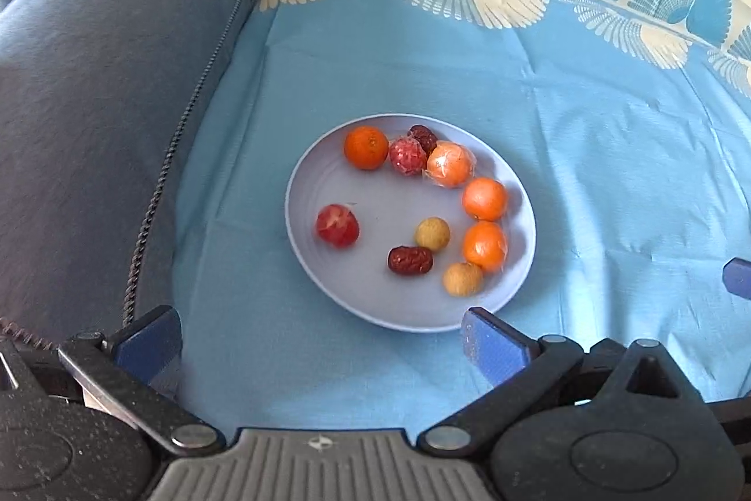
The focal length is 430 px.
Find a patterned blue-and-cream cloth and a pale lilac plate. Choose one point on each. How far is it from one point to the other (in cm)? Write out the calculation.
Patterned blue-and-cream cloth: pixel (626, 166), depth ≈ 38.2 cm
Pale lilac plate: pixel (330, 190), depth ≈ 35.1 cm
Difference across the image ≈ 32.2 cm
Depth difference = 38.2 - 35.1 = 3.1 cm
Total distance = √(difference across the image² + depth difference²) = √(32.2² + 3.1²) = 32.3 cm
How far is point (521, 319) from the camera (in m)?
0.299
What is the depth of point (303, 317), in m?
0.295
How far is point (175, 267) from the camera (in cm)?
30.7
